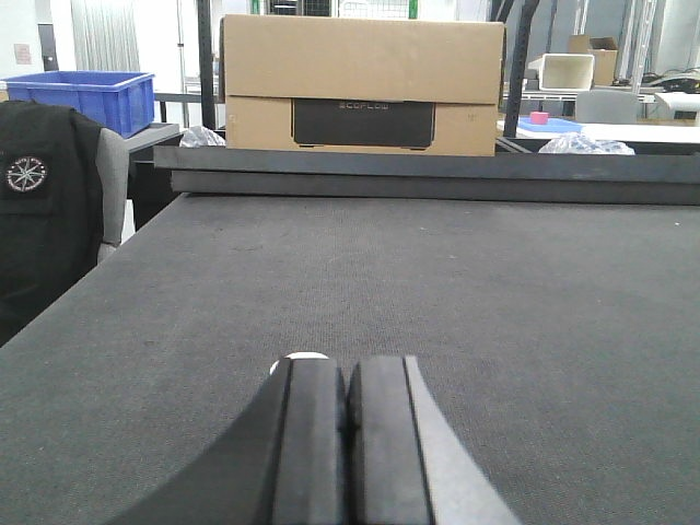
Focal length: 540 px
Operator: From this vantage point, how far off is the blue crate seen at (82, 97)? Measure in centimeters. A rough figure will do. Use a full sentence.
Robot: The z-distance from the camera to the blue crate seen at (82, 97) is 141 centimeters.
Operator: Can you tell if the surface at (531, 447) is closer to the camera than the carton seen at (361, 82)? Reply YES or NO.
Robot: YES.
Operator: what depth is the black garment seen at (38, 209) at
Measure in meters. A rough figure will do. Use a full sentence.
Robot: The black garment seen at (38, 209) lies at roughly 1.01 meters from the camera.
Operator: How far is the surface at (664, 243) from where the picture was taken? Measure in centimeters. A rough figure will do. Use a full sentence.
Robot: From the viewpoint of this photo, the surface at (664, 243) is 72 centimeters away.
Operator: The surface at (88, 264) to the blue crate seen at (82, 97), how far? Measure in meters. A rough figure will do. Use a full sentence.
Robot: The surface at (88, 264) and the blue crate seen at (82, 97) sit about 0.56 meters from each other.
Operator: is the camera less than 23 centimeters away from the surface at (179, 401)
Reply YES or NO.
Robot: NO.
